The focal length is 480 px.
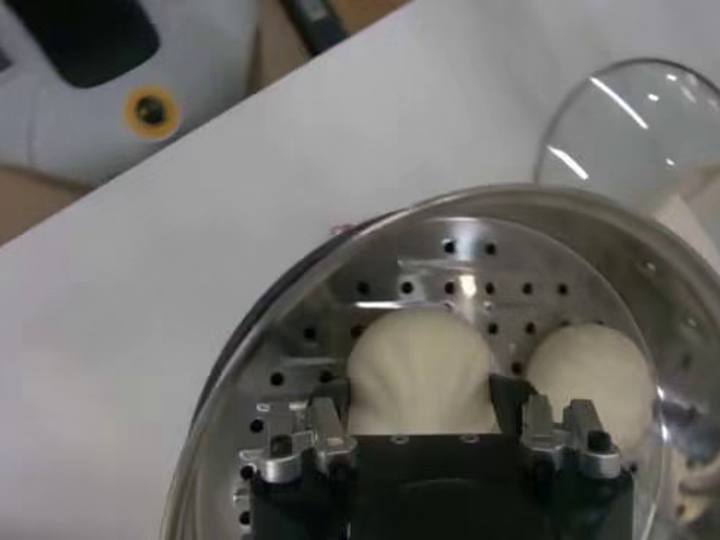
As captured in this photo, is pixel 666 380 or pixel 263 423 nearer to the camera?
pixel 263 423

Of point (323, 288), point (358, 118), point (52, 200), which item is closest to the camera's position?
point (323, 288)

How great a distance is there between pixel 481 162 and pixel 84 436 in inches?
15.22

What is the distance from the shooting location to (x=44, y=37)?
81.2 centimetres

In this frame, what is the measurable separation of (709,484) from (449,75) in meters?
0.364

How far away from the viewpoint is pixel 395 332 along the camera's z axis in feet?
0.767

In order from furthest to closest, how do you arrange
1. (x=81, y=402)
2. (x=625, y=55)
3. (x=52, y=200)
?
(x=52, y=200)
(x=625, y=55)
(x=81, y=402)

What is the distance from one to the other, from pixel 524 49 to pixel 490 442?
0.405m

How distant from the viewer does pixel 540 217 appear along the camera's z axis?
0.835ft

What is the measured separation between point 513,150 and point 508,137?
0.013 m

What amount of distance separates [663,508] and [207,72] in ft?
2.951

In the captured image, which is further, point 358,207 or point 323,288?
point 358,207

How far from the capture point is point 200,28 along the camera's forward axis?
0.874 m

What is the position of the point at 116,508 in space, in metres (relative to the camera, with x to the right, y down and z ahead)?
(-0.180, 0.177, 0.368)

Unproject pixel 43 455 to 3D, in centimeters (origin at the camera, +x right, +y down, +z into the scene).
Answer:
(-22.4, 13.2, 35.8)

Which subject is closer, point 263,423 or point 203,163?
point 263,423

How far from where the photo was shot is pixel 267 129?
394mm

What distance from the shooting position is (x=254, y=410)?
24.3 centimetres

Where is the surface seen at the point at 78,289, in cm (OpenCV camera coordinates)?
(-20.2, 1.4, 36.4)

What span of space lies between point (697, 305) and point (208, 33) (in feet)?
2.927

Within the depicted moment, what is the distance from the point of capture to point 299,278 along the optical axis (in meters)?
0.213

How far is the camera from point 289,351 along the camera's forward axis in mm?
244

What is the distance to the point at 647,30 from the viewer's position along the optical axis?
1.562 ft
